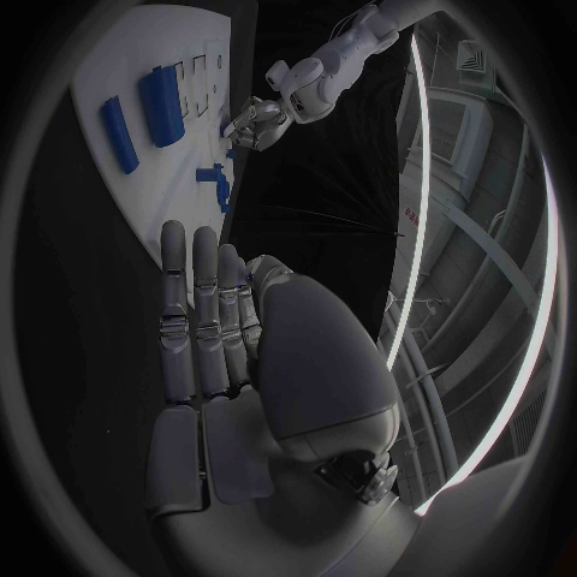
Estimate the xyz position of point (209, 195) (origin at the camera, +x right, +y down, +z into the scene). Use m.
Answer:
(-0.151, -0.152, 0.293)

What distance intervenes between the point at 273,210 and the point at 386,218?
30.75 inches

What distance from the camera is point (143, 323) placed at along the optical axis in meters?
0.127

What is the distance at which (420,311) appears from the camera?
209.1 centimetres

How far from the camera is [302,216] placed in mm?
856

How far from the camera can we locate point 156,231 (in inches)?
5.01

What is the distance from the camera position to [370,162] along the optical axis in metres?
0.872

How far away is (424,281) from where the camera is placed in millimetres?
2084

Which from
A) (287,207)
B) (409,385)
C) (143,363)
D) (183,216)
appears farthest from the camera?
(409,385)

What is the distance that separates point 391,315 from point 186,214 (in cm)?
273.3

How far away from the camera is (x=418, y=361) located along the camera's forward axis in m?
1.782

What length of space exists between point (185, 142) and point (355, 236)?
968 millimetres

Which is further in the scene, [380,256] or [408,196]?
[408,196]

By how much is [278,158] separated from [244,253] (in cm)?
45.5

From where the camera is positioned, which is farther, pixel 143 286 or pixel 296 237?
pixel 296 237

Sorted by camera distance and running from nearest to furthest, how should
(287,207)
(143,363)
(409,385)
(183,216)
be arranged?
(143,363) → (183,216) → (287,207) → (409,385)

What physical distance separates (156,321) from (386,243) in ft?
4.035

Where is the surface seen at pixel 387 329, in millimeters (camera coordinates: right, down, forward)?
(1688, 550, 2275)

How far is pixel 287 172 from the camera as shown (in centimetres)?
79.7

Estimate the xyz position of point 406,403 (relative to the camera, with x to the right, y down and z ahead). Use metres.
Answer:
(2.102, 1.579, 2.015)

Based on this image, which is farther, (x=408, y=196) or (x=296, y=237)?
(x=408, y=196)

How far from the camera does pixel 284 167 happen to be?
31.05 inches

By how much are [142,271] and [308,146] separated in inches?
37.69
